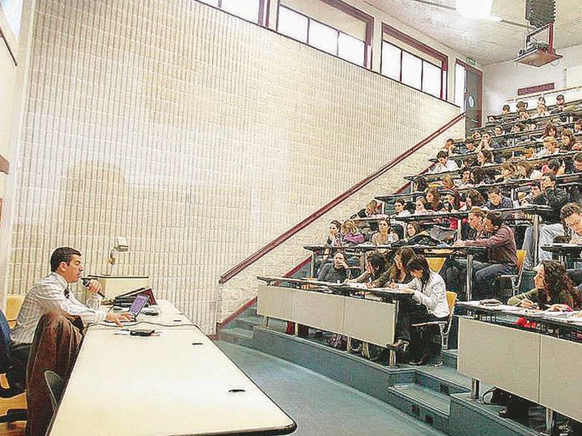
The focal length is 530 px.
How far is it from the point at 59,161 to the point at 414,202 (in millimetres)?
4432

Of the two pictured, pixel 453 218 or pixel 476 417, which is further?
pixel 453 218

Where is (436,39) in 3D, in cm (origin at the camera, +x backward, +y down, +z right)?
(-992, -344, 279)

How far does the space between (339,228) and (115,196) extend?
2.66 m

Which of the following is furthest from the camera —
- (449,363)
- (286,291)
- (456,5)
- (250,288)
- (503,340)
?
(456,5)

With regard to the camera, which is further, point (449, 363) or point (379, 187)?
point (379, 187)

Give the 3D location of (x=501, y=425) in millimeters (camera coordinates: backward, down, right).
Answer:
(-2605, 1049, 1066)

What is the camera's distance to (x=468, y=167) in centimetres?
748

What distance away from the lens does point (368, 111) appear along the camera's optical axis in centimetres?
836

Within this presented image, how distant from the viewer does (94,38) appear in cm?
568

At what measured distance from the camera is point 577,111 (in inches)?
313

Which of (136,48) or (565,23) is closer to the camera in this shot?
(136,48)

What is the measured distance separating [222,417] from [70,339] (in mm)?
1528

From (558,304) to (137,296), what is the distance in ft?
9.08

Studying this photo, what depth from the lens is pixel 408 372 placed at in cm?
383

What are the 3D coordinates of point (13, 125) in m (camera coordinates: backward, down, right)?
(-4.97, -0.83, -2.46)

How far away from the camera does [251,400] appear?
164cm

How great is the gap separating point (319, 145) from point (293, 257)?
1.70 m

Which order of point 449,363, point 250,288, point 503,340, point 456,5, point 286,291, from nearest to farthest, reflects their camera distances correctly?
point 503,340, point 449,363, point 286,291, point 250,288, point 456,5

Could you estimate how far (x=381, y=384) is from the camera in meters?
3.81

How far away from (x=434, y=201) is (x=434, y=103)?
4172mm

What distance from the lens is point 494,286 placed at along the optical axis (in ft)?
15.1

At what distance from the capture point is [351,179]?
8.09 metres
